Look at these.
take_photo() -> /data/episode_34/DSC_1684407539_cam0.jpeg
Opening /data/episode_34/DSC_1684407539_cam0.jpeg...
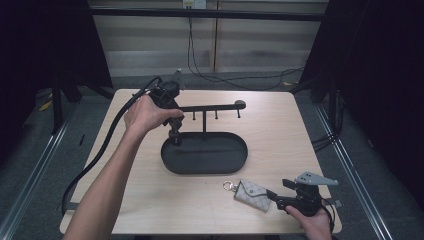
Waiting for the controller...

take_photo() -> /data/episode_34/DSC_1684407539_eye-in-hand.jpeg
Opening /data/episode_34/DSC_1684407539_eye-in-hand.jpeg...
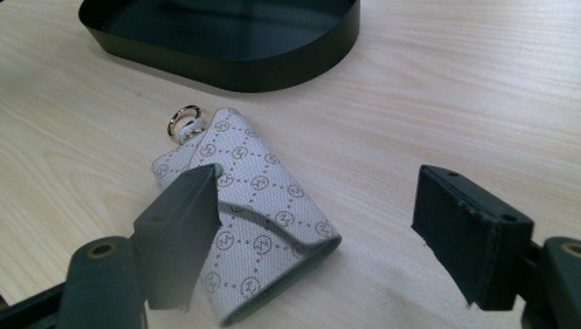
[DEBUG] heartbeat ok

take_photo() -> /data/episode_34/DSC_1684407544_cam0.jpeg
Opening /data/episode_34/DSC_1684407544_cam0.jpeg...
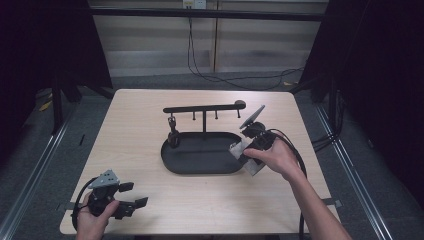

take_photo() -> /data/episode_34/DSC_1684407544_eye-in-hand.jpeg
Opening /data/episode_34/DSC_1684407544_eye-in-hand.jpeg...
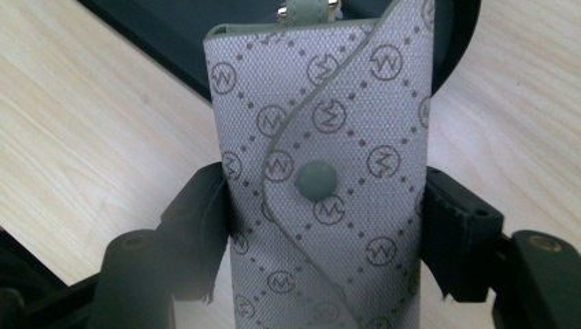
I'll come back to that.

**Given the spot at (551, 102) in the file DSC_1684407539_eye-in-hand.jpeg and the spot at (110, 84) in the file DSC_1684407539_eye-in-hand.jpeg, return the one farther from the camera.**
the spot at (110, 84) in the file DSC_1684407539_eye-in-hand.jpeg

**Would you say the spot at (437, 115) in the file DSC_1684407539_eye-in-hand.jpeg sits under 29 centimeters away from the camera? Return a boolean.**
true

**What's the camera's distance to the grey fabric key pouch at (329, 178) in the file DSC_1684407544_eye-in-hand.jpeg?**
~7.6 centimeters

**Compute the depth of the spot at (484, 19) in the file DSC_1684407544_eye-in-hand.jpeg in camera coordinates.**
~16.8 centimeters

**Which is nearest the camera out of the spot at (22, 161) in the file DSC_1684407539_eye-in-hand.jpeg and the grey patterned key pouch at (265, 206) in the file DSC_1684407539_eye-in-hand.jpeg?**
the grey patterned key pouch at (265, 206) in the file DSC_1684407539_eye-in-hand.jpeg

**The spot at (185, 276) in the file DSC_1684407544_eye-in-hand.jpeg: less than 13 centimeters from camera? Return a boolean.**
true

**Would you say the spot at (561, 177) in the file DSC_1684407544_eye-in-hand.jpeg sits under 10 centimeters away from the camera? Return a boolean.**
false

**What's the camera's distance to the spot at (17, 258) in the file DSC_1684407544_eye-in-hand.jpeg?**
~22.9 centimeters

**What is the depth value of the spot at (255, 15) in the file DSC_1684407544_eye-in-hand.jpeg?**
~18.4 centimeters

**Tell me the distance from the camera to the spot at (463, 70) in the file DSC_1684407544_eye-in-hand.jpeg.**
~17.2 centimeters

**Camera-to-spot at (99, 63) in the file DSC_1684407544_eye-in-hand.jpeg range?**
~20.3 centimeters

